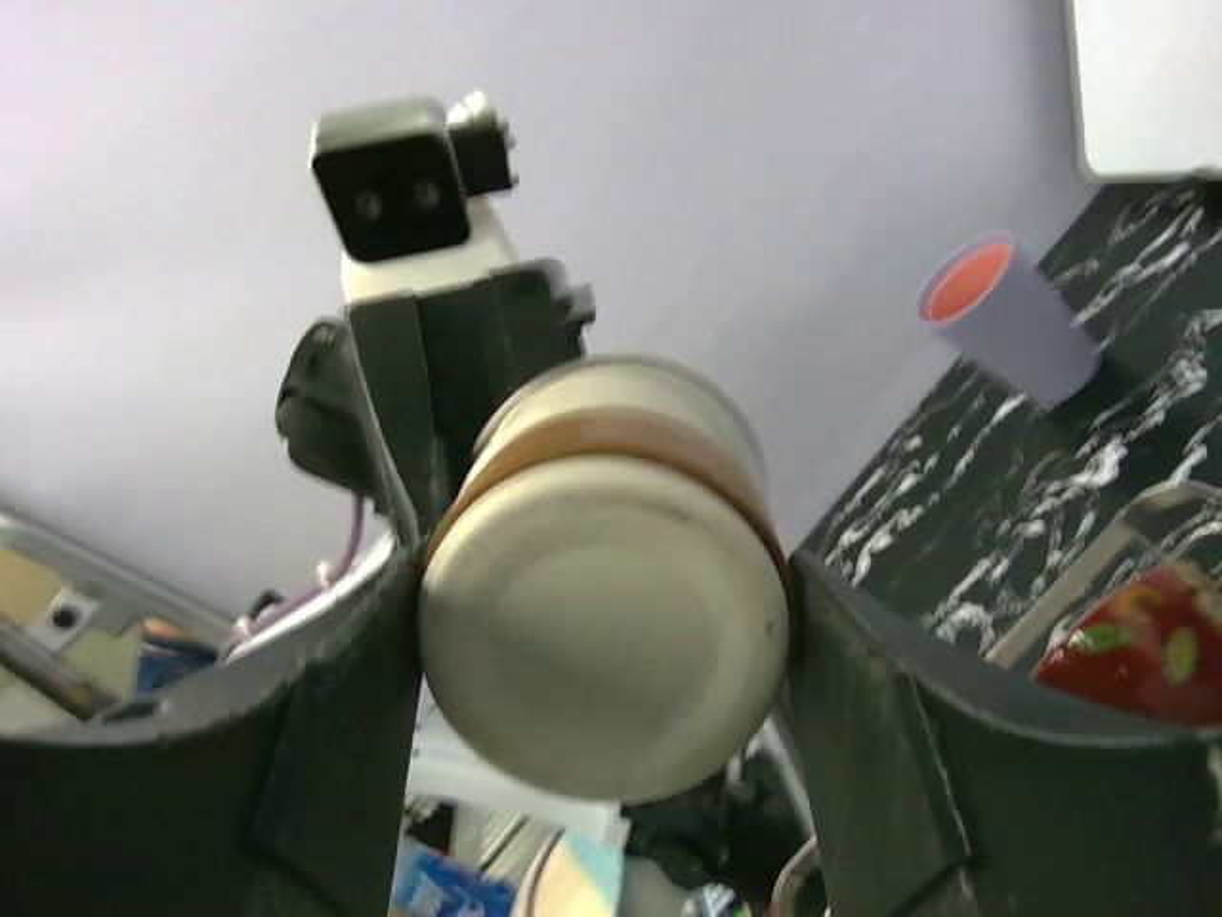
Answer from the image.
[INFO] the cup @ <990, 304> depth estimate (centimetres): 53.3
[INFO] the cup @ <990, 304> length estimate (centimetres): 14.4
